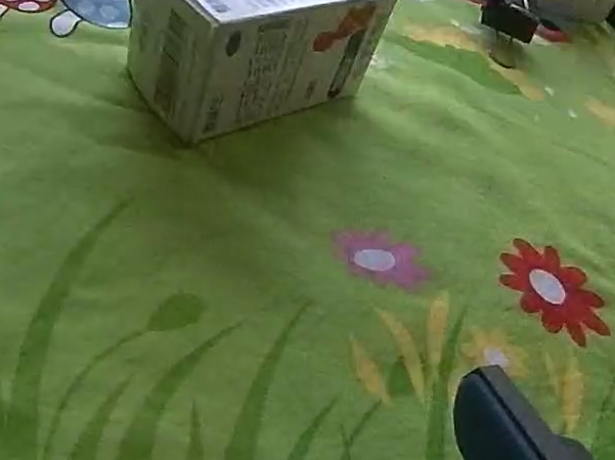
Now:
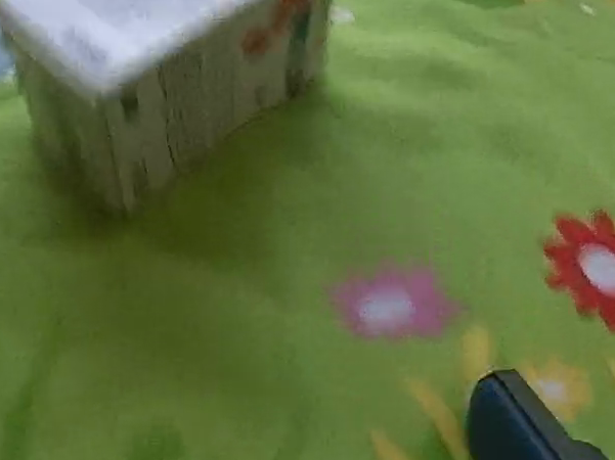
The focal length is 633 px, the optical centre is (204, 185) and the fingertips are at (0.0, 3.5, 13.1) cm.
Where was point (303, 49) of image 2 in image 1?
[350, 66]
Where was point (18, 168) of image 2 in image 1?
[109, 89]
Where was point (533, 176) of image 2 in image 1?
[503, 209]
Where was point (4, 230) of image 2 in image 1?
[89, 127]
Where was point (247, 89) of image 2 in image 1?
[304, 79]
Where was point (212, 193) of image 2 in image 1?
[258, 146]
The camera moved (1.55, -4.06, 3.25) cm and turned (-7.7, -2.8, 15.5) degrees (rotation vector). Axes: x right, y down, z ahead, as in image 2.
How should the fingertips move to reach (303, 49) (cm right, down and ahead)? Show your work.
Match in image 1: (350, 66)
Lens distortion: small
Without the rotation = (350, 66) rotated by (7.7, 2.8, -15.5) degrees = (338, -67)
Disparity in y = -67 − 49 = -116 px
Pixels from centre = -67 − 185 = -252 px
Depth = (focal length × move down − pixels from centre × move ahead) ÷ disparity = (633 × (-4.06) − (-252) × 3.25) ÷ (-116) = (-2569.98 − (-819)) ÷ (-116) = -1750.98 ÷ (-116) = 15.1 cm
Right of the camera = (x − centre x) × depth ÷ focal length = (303 − 204) × 15.1 ÷ 633 = 2.4 cm
Down from the camera = (y − centre y) × depth ÷ focal length = (49 − 185) × 15.1 ÷ 633 = -3.2 cm
From the fingertips = (right, down, depth) − fingertips = (2.4, -3.2, 15.1) − (0.0, 3.5, 13.1) = (2.4, -6.7, 2.0) cm
Would closing now pinch that exact spot? no
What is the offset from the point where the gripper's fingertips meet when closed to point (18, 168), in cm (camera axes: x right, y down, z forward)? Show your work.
Match in image 1: (109, 89)
Lens distortion: small
Without the rotation = (109, 89) rotated by (7.7, 2.8, -15.5) degrees = (104, 27)
Disparity in y = 27 − 168 = -141 px
Pixels from centre = 27 − 185 = -158 px
Depth = (focal length × move down − pixels from centre × move ahead) ÷ disparity = (633 × (-4.06) − (-158) × 3.25) ÷ (-141) = (-2569.98 − (-513.5)) ÷ (-141) = -2056.48 ÷ (-141) = 14.6 cm
Right of the camera = (x − centre x) × depth ÷ focal length = (18 − 204) × 14.6 ÷ 633 = -4.3 cm
Down from the camera = (y − centre y) × depth ÷ focal length = (168 − 185) × 14.6 ÷ 633 = -0.4 cm
From the fingertips = (right, down, depth) − fingertips = (-4.3, -0.4, 14.6) − (0.0, 3.5, 13.1) = (-4.3, -3.9, 1.5) cm
Would closing now pinch that exact spot? no
